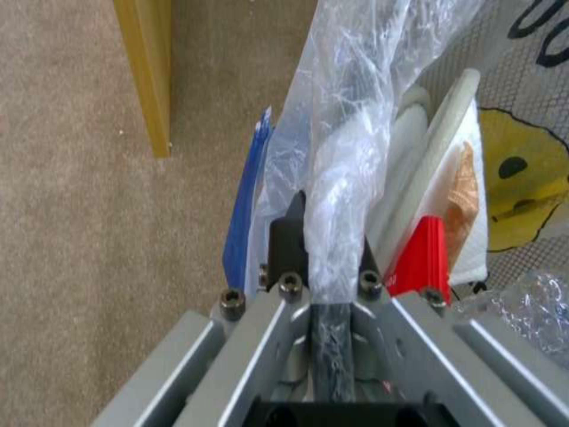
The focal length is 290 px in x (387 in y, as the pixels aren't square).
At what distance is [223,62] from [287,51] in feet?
0.484

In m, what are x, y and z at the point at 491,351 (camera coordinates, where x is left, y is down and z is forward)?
(-0.054, 0.027, 0.074)

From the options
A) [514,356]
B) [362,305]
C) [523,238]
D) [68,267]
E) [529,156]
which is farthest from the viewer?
[68,267]

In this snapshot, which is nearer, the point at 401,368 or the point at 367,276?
the point at 401,368

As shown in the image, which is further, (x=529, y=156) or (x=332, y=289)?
(x=529, y=156)

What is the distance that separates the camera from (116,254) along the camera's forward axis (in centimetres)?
43.8

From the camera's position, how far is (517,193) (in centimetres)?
18.9

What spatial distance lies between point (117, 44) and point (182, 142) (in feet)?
0.776

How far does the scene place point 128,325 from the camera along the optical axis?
40.5cm

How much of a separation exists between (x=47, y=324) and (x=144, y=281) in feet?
0.416

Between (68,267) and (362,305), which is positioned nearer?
(362,305)

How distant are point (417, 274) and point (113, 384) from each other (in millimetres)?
398

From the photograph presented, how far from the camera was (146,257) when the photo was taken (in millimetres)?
444

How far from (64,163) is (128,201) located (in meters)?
0.123

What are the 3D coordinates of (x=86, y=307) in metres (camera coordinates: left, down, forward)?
(0.278, 0.098, 0.405)

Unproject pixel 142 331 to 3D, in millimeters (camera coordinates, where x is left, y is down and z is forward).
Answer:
(199, 123, 405)

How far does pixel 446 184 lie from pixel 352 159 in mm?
77

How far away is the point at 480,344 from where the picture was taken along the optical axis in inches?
3.02

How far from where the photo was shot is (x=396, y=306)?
8.6cm

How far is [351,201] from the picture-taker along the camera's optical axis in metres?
0.102

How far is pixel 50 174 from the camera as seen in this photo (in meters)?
0.468

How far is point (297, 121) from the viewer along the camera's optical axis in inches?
5.91

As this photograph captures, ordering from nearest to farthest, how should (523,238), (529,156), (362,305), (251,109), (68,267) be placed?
1. (362,305)
2. (529,156)
3. (523,238)
4. (68,267)
5. (251,109)
